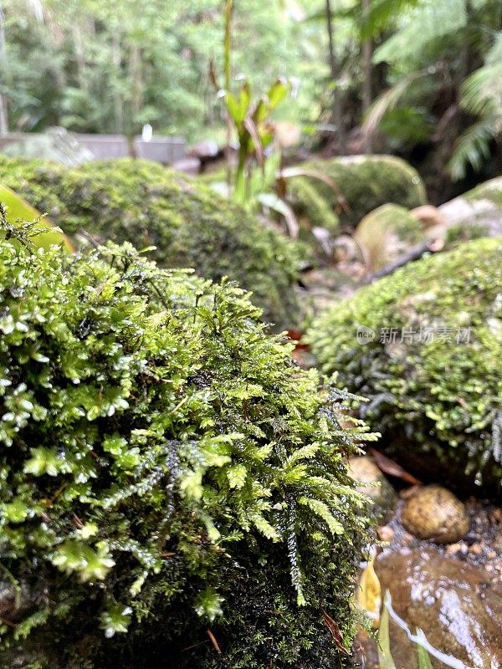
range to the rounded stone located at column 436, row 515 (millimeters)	424
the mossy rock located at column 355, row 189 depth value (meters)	1.121
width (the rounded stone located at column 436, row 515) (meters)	0.046
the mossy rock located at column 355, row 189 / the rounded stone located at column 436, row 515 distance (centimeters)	85.6
